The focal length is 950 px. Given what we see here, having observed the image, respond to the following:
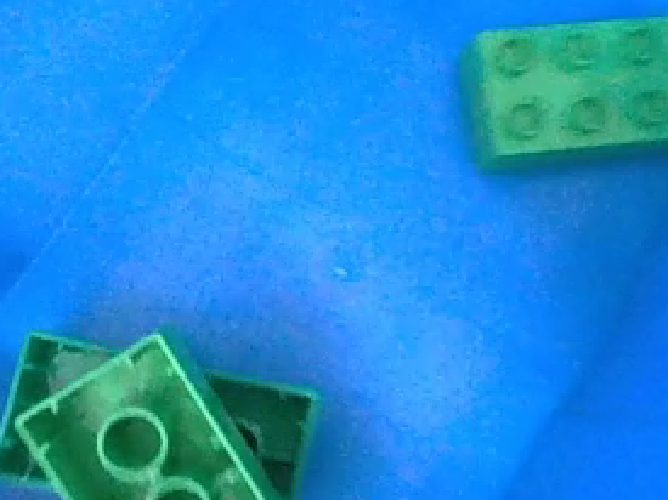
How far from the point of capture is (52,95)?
0.598 ft

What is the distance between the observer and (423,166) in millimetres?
242

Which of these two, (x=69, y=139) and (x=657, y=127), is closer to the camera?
(x=69, y=139)

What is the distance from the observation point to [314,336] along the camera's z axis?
0.23 meters

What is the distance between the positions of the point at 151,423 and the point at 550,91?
4.85 inches

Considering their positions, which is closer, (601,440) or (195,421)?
(195,421)

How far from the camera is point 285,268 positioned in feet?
0.77

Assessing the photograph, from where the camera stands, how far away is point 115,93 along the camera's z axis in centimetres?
21.3

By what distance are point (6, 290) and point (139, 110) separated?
2.09 inches

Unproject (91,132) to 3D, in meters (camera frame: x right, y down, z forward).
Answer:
(-0.054, -0.026, 0.214)

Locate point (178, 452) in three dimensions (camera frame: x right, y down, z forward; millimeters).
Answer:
(-30, 39, 186)

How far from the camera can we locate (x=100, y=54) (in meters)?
0.19

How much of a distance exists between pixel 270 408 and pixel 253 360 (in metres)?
0.02

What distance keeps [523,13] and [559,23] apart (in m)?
0.01

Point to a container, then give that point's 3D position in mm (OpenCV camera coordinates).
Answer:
(402, 231), at (17, -5, 239)

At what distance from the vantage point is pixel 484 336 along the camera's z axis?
9.35 inches

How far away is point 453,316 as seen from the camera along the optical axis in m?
0.24

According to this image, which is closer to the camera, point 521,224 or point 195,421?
point 195,421
